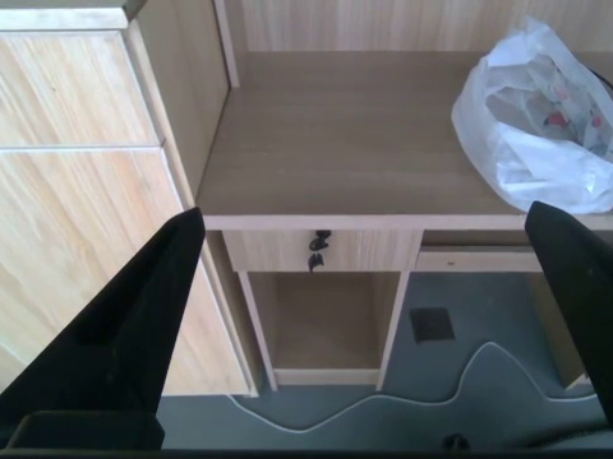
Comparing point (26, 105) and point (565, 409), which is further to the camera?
point (565, 409)

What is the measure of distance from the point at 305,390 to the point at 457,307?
1.597 feet

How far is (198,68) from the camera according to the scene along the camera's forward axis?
583mm

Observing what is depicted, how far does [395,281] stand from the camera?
745 millimetres

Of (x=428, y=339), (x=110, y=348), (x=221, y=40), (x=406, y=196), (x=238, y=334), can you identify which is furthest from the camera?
(x=428, y=339)

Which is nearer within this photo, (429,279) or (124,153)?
(124,153)

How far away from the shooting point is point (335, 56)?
32.09 inches

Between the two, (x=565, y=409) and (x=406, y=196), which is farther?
(x=565, y=409)

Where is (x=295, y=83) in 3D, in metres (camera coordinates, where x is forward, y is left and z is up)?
(0.756, 0.019, 0.261)

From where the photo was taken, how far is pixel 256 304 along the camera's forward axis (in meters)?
0.757

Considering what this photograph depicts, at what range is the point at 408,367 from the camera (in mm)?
1079

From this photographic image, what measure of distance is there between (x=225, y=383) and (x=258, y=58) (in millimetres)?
695

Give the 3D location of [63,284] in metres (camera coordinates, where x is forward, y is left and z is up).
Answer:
(0.673, 0.383, -0.088)

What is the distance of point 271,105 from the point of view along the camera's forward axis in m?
0.717

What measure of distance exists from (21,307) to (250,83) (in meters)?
0.553

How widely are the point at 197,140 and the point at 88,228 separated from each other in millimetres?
189

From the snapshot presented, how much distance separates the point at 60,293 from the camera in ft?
2.269

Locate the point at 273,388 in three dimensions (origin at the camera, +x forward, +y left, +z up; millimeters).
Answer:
(1032, 80, -394)

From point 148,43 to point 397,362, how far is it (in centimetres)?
94.2

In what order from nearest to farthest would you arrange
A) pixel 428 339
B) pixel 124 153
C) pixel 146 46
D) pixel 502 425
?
pixel 146 46, pixel 124 153, pixel 502 425, pixel 428 339

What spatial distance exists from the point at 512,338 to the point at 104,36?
114.8 centimetres

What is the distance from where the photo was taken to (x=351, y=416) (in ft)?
3.311

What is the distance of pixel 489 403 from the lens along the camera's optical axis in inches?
40.11
